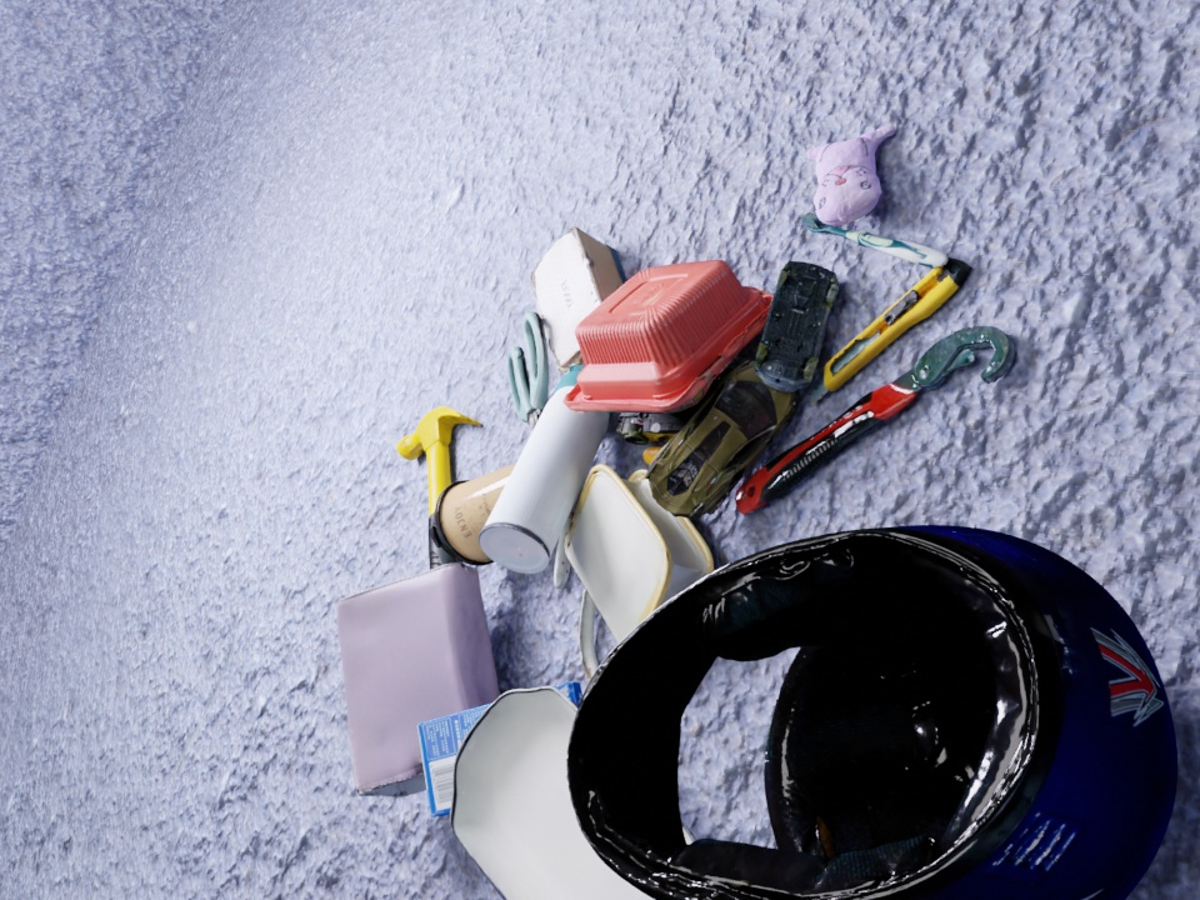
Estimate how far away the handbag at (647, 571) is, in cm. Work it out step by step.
Edge pixels: (582, 663), (711, 549)
Physical size across the line of sight ≈ 15.5 cm
Apparent size = √((711 − 582)² + (663 − 549)²) = 172 px
Focal length ≈ 1150 px
Distance from the camera = focal length × physical size / apparent size = 1150 × 15.5 / 172 = 103.6 cm
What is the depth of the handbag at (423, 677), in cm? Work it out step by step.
Edge pixels: (417, 575), (417, 791)
Physical size across the line of sight ≈ 21.3 cm
Apparent size = 791 − 575 = 216 px
Distance from the camera = focal length × physical size / apparent size = 1150 × 21.3 / 216 = 113.4 cm
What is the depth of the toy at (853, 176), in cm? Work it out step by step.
Edge pixels: (851, 138), (850, 225)
Physical size across the line of sight ≈ 7.7 cm
Apparent size = √((851 − 850)² + (225 − 138)²) = 87 px
Distance from the camera = focal length × physical size / apparent size = 1150 × 7.7 / 87 = 101.8 cm
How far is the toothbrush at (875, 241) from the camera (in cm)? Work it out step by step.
Edge pixels: (802, 218), (947, 262)
Physical size across the line of sight ≈ 12.9 cm
Apparent size = √((947 − 802)² + (262 − 218)²) = 152 px
Distance from the camera = focal length × physical size / apparent size = 1150 × 12.9 / 152 = 97.6 cm
